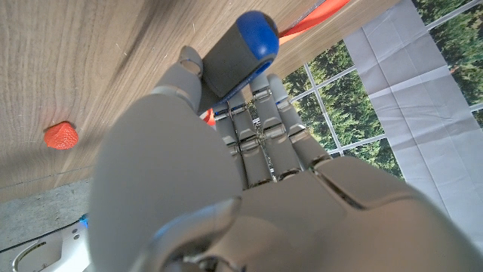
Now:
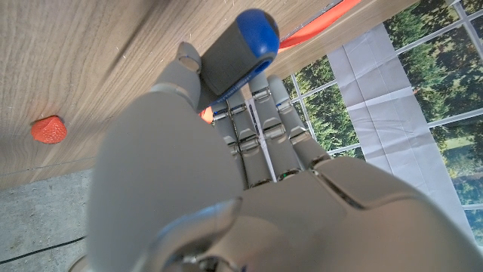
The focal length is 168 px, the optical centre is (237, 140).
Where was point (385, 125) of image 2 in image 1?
[415, 111]
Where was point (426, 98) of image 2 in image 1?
[467, 77]
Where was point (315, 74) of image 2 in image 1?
[330, 61]
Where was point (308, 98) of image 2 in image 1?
[324, 88]
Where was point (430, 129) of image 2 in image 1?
[473, 113]
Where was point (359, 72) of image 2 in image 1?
[382, 55]
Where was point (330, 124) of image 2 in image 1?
[350, 114]
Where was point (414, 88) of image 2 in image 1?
[451, 67]
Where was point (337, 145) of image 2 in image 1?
[359, 137]
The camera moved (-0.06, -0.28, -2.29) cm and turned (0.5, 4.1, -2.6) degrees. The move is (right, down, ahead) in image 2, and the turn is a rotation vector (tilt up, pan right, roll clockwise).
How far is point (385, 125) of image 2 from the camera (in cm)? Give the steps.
Match in image 1: (415, 111)
Lens distortion: small
Corrected for the turn = (415, 111) rotated by (-0.5, -4.1, 2.6) degrees = (392, 122)
Parallax in x = 392 - 385 = 7 px, too small to triangulate
Depth by eye ≈ 48.2 cm
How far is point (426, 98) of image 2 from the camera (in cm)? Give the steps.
Match in image 1: (467, 77)
Lens distortion: small, but non-square pixels can throw off triangulation
Depth by eye ≈ 43.6 cm
